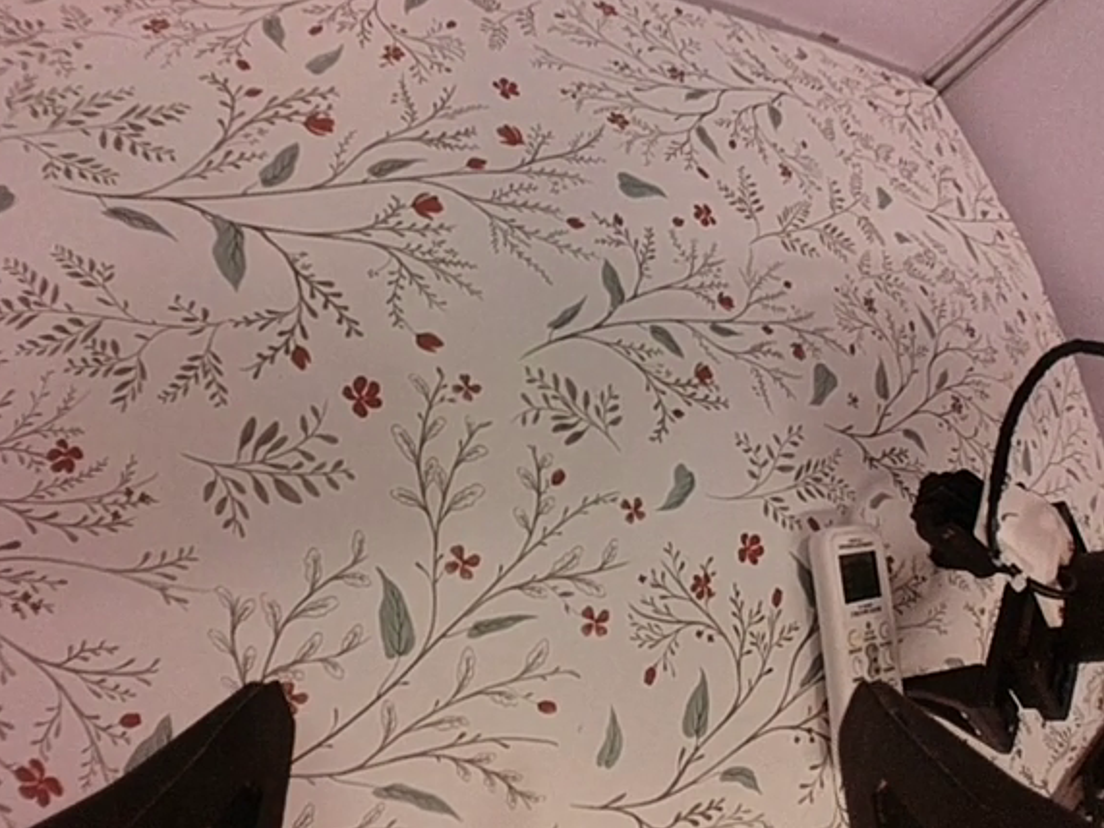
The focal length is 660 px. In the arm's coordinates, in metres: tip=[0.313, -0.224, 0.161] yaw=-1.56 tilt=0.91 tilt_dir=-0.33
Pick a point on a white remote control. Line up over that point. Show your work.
White remote control: at (847, 556)
Spot straight below the gripper: (398, 685)
Error right in the image: about 0.217 m
Error up in the image: about 0.058 m
Image right, in the arm's axes = (cos(yaw), sin(yaw)) = (cos(-1.56), sin(-1.56)) = (0.011, -1.000)
Image up, in the arm's axes = (-sin(yaw), cos(yaw)) = (1.000, 0.011)
Move = error right * image right + error up * image up = 0.217 * (0.011, -1.000) + 0.058 * (1.000, 0.011) = (0.060, -0.216) m
Goal = tip + move = (0.313, -0.224) + (0.060, -0.216) = (0.373, -0.440) m
Distance to move = sqrt(0.060^2 + (-0.216)^2) = 0.224 m
Already lined up (within 0.02 m)? 0.224 >= 0.02, so no
